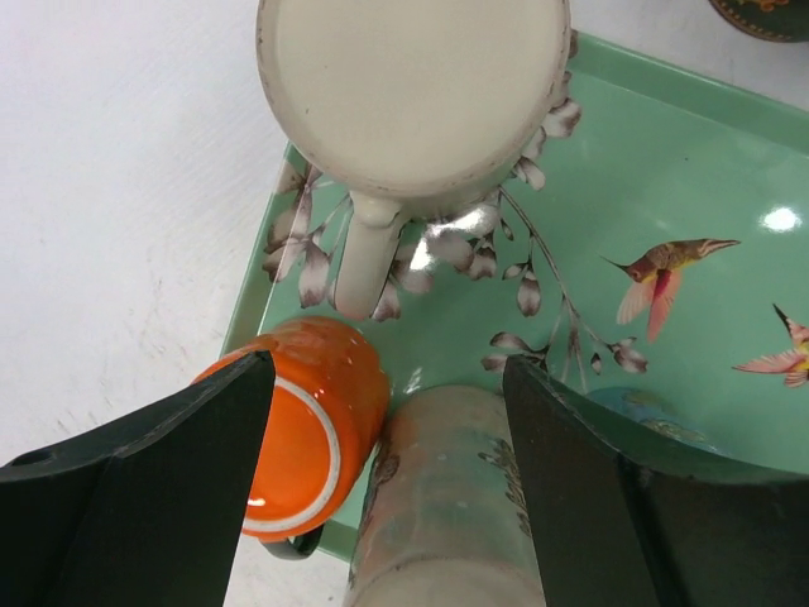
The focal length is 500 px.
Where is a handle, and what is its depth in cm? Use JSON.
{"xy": [377, 221], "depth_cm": 17.4}
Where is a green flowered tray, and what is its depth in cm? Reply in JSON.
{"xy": [680, 171], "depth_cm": 25.5}
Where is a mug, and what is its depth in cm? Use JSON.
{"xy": [413, 100], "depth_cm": 16.0}
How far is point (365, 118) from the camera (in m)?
0.16
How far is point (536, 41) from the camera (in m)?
0.15
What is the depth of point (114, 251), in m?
0.29
